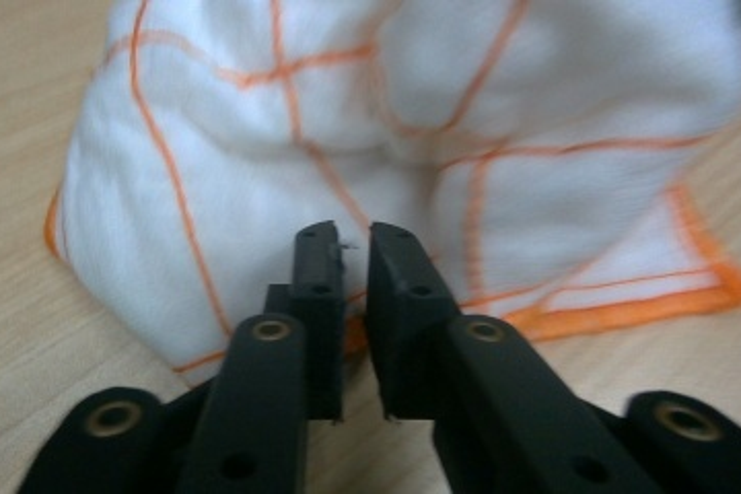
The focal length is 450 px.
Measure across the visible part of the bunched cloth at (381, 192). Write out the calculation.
Real span ≈ 17.4 cm
Opposite edges: (56, 192), (688, 192)
Span in the image = 688 − 56 = 632 px
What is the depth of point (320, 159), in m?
0.106
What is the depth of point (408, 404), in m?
0.077
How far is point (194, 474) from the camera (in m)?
0.047
